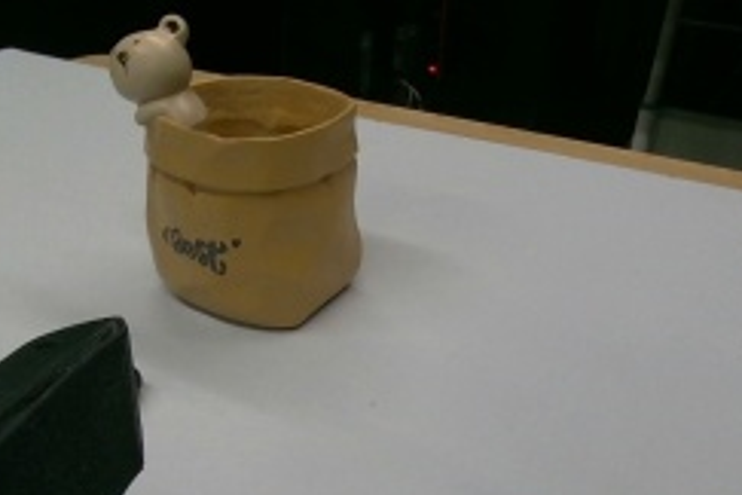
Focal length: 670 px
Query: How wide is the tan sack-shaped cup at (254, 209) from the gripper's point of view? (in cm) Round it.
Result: 8
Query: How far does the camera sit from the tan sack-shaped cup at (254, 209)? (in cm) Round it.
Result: 23
